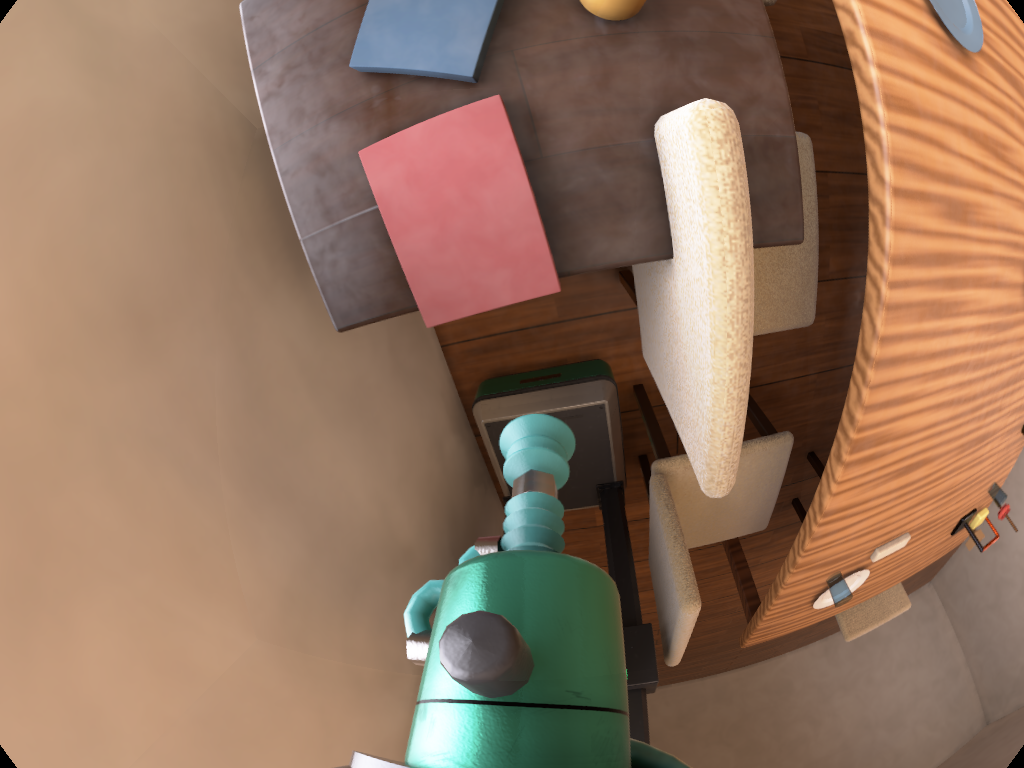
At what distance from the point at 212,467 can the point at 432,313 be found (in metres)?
0.370

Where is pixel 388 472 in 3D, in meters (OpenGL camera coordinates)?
(-0.295, -0.211, -0.853)

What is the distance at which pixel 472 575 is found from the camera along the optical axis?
6.4 centimetres

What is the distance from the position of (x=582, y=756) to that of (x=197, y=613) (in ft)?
1.746

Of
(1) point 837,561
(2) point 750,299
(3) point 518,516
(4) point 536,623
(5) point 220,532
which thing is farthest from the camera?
(1) point 837,561

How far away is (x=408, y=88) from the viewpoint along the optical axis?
1.020ft

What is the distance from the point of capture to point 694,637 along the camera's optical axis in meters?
2.683

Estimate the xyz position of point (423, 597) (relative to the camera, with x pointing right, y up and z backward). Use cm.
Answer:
(-2.1, -5.1, -7.8)

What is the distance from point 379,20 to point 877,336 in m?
0.829

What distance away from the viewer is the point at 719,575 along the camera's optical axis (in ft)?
6.775

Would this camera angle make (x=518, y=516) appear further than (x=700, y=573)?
No

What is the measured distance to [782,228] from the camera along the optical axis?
350 mm

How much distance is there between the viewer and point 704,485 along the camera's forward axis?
42.6 centimetres

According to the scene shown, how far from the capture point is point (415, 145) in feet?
1.056

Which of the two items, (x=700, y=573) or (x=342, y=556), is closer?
(x=342, y=556)

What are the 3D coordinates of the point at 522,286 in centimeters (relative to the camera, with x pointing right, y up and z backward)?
(1.1, 10.4, -39.5)

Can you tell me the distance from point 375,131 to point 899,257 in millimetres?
766

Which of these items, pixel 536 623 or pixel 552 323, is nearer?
pixel 536 623

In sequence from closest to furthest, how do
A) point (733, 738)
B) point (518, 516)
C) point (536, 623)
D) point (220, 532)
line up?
point (536, 623)
point (518, 516)
point (220, 532)
point (733, 738)

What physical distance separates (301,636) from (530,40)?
862 mm

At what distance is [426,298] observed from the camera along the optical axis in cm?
41.0

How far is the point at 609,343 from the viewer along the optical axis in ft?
4.237

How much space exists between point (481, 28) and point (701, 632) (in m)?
3.942
